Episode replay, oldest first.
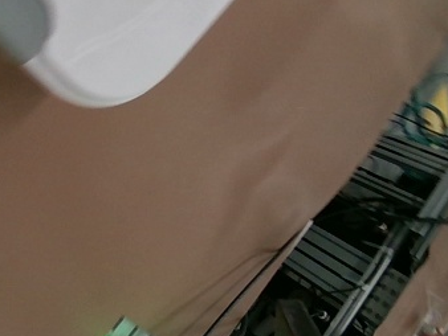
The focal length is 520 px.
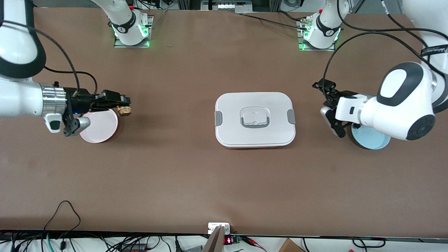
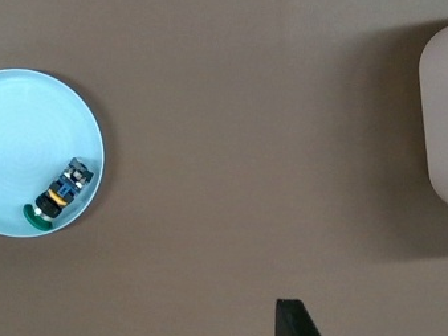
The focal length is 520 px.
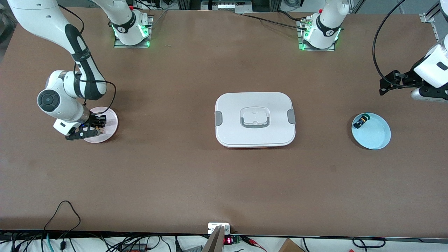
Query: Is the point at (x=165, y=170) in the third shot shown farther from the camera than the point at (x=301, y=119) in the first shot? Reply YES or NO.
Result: NO
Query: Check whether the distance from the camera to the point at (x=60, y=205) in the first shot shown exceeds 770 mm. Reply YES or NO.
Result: NO
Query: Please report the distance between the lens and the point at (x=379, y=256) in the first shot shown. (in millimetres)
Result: 1731
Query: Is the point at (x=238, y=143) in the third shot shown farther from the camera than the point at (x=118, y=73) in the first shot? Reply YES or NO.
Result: YES
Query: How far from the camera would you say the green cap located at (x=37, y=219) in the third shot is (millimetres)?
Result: 535
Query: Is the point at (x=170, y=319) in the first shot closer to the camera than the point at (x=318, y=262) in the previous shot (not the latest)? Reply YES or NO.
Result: NO
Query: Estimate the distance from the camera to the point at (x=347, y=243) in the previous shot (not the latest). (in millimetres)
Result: 597
